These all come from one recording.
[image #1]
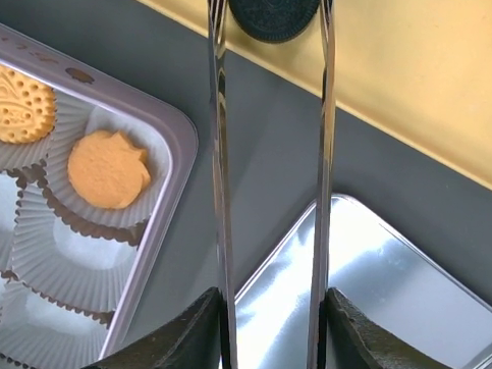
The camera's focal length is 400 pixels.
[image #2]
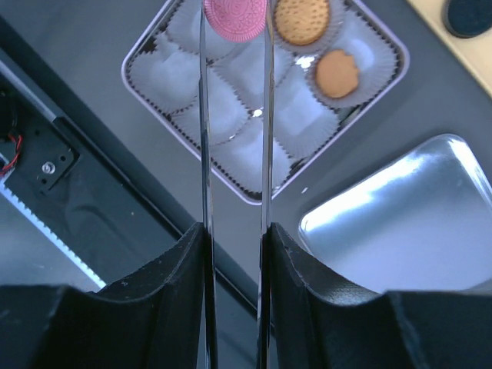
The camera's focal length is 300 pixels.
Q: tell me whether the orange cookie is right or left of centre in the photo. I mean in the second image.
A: right
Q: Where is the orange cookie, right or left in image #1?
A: left
